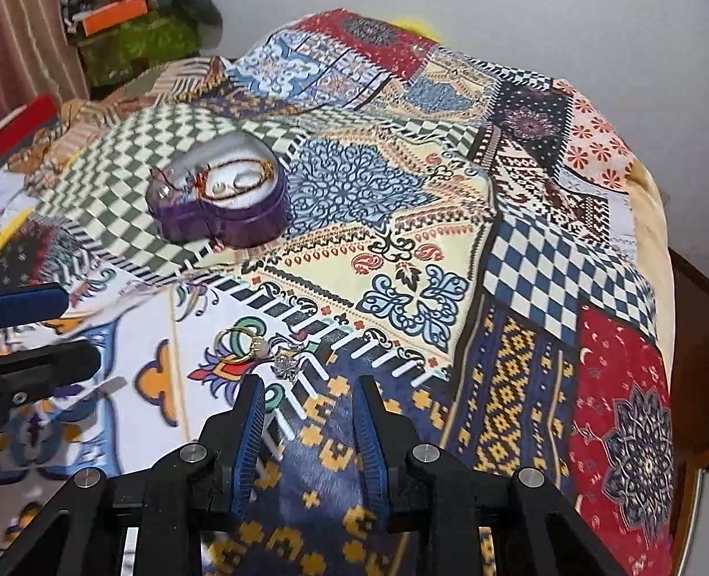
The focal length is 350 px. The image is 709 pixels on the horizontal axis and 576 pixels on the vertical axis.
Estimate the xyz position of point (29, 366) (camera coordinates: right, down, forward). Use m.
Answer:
(-0.117, 0.028, 0.086)

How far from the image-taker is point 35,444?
0.302ft

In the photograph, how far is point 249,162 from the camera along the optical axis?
0.809 feet

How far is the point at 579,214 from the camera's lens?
1.391 ft

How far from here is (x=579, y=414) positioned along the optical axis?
17.7 cm

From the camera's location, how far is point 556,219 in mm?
309

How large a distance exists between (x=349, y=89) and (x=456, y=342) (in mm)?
448

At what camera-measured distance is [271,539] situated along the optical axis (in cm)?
9.9

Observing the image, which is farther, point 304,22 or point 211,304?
point 304,22

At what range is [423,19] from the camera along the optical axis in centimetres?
103.2

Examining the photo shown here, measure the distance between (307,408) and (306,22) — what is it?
67.8 cm

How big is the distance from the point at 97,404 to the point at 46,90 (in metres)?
1.90

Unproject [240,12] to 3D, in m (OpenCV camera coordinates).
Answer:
(-0.456, -1.265, 1.190)

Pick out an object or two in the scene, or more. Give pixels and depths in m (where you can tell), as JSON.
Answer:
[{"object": "tin", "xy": [223, 202], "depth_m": 0.210}, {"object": "gold ring", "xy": [241, 343]}, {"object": "bedspread", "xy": [515, 276], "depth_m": 0.221}]

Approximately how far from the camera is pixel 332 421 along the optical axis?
5.45 inches

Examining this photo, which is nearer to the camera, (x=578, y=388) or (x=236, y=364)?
(x=236, y=364)

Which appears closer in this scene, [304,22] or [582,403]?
[582,403]
